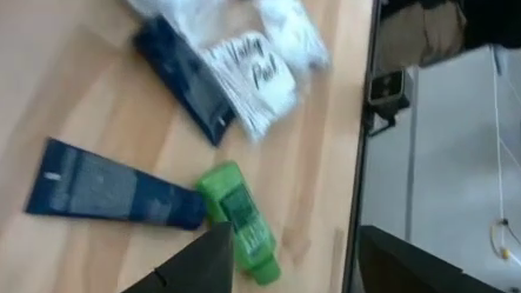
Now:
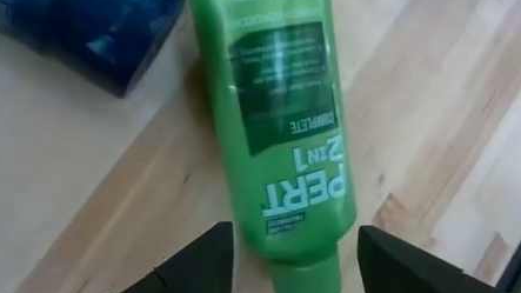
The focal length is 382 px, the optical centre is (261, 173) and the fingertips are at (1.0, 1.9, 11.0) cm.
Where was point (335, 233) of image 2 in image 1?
[269, 251]
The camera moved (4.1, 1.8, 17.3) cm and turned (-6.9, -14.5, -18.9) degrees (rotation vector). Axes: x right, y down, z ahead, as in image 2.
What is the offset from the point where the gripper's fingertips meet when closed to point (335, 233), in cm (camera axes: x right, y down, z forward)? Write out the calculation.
Same point in image 1: (269, 251)
Lens distortion: small, but the point shifts too little to triangulate reliably
Depth: about 10.8 cm
Right of the camera = (x - centre x) * depth / focal length = (335 - 261) * 10.8 / 382 = 2.1 cm
Down from the camera = (y - centre y) * depth / focal length = (233 - 173) * 10.8 / 382 = 1.7 cm
From the fingertips = (right, down, depth) - fingertips = (2.1, 1.7, 10.8) - (1.0, 1.9, 11.0) = (1.1, -0.2, -0.2) cm
Is that point where the fingertips would close? yes
